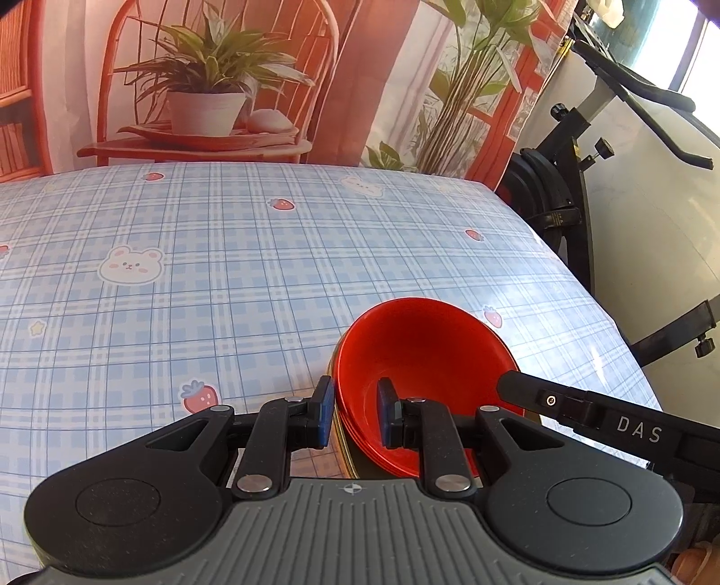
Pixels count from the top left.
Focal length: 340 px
- What distance is pixel (559, 403) from the camera at?
- About 14.5 cm
- Estimate depth: pixel (263, 158).
- About 58.8 cm
- Find the distance between pixel (67, 326) and pixel (334, 334).
- About 22.9 cm
- Estimate depth: pixel (297, 287).
- About 29.7 cm
- How far into the scene is pixel (453, 126), counting from the camera?
- About 65.0 cm
